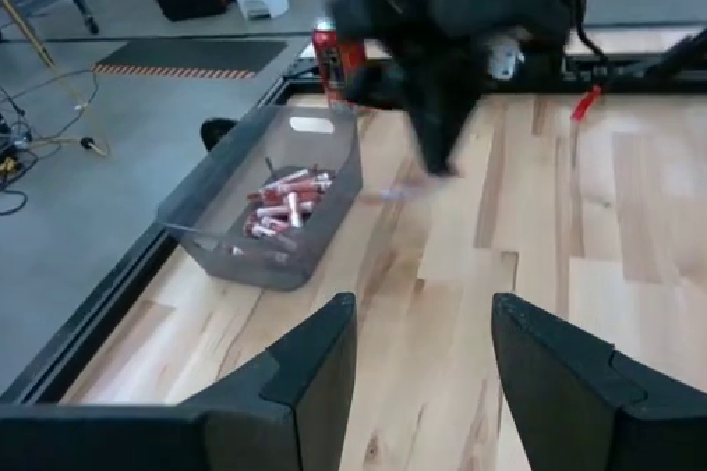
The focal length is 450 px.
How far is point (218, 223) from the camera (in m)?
0.50
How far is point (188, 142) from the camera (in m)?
2.40
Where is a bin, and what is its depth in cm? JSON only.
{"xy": [286, 138], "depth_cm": 54.4}
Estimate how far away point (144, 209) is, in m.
2.06
